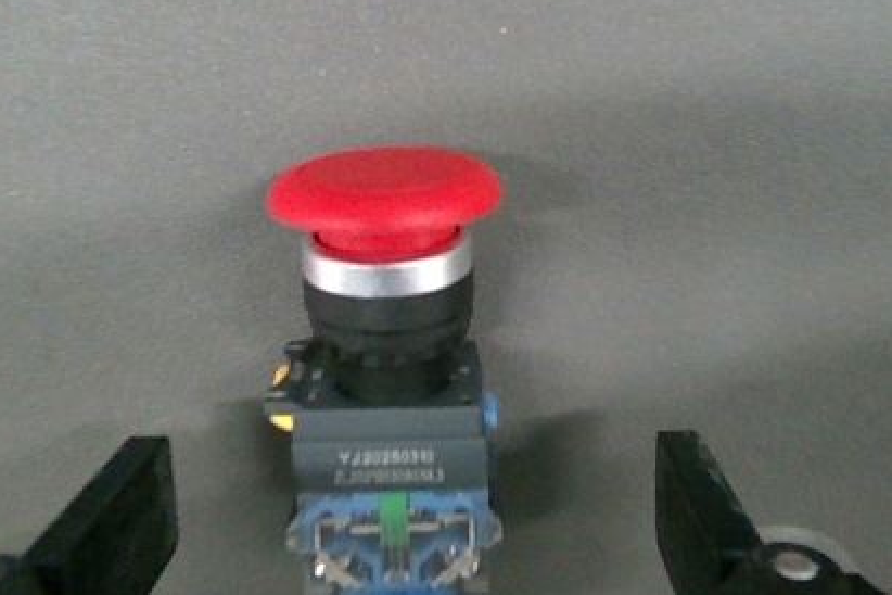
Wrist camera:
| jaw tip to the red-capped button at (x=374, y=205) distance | 0.066 m |
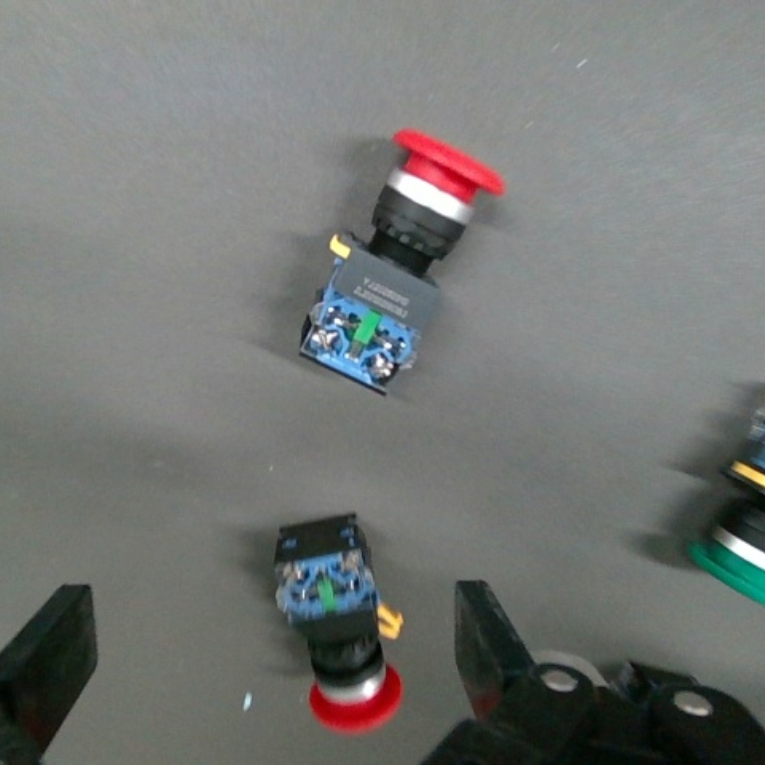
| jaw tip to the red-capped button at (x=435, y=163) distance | 0.138 m |
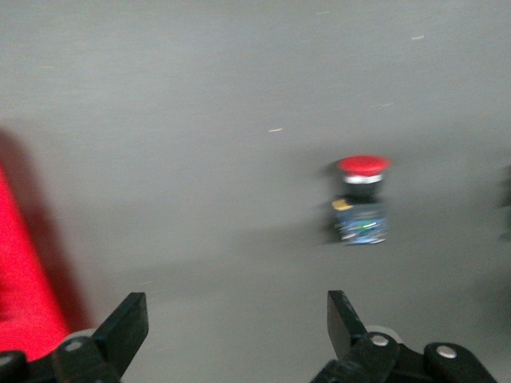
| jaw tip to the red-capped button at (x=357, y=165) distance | 0.165 m |
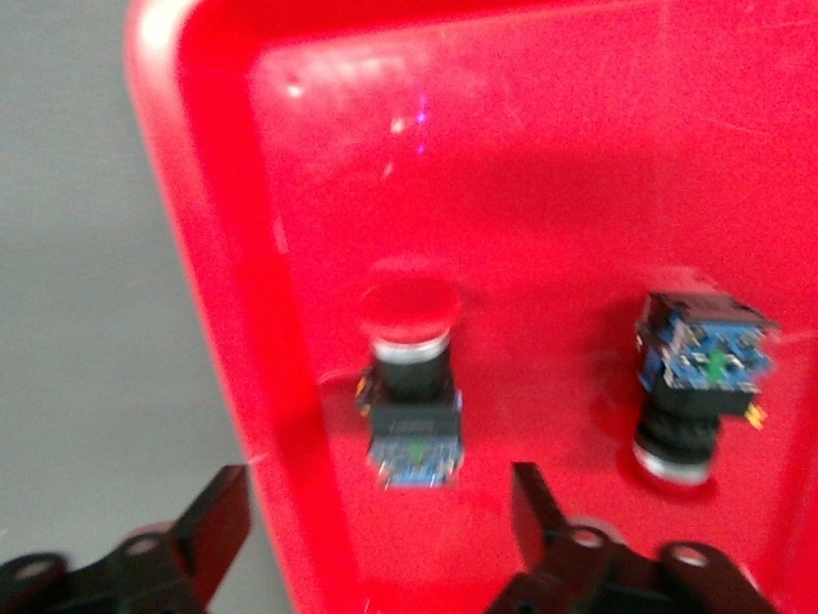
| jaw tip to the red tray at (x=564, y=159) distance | 0.132 m |
